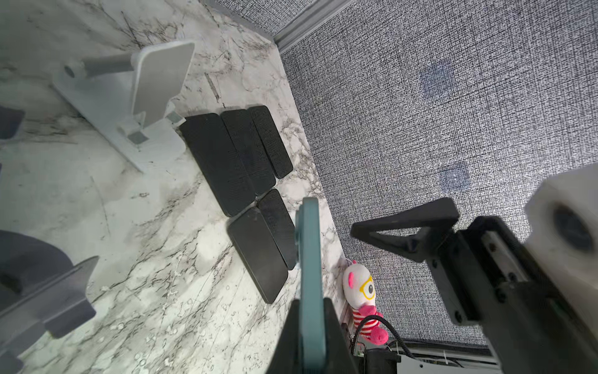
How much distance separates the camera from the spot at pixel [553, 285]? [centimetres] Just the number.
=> 12.0
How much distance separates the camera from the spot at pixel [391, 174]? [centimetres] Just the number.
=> 61.1
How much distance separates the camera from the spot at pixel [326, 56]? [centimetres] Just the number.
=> 60.0
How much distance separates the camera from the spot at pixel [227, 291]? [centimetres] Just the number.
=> 29.3
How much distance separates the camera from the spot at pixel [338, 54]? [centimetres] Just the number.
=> 58.6
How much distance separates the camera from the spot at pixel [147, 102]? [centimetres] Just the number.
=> 19.1
